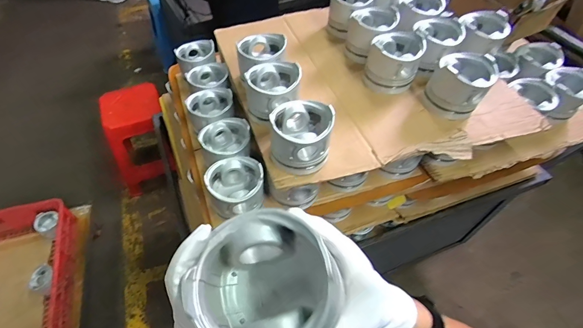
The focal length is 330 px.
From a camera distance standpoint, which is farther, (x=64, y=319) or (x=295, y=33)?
(x=64, y=319)

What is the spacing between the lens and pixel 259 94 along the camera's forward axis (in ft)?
1.988

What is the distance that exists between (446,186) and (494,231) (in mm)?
1137

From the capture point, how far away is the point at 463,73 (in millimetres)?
702

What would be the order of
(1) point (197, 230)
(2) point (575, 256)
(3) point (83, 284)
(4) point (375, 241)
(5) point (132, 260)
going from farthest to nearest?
(2) point (575, 256) → (5) point (132, 260) → (3) point (83, 284) → (4) point (375, 241) → (1) point (197, 230)

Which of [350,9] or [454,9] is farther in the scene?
[454,9]

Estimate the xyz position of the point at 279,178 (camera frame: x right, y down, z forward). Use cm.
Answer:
(-2.2, 2.6, 56.3)

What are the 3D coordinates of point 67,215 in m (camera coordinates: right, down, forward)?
(-0.967, 0.220, 1.312)

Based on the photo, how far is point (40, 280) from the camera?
1168 millimetres

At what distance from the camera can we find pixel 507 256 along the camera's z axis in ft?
5.505

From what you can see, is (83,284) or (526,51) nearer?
(526,51)

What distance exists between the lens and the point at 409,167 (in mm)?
681

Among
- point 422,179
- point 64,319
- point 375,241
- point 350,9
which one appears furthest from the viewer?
point 64,319

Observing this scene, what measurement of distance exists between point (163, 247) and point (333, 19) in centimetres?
134.9

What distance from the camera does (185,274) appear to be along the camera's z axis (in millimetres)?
226

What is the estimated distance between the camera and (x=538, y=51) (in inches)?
34.21

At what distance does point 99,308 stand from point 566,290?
2292mm

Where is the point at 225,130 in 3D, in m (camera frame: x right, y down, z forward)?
(-0.141, -0.070, 0.685)

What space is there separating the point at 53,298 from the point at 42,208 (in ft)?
1.327

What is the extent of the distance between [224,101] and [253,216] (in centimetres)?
57.0

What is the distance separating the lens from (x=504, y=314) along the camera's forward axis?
4.634 ft

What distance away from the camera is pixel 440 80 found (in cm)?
64.8

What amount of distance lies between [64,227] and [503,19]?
1.605 metres
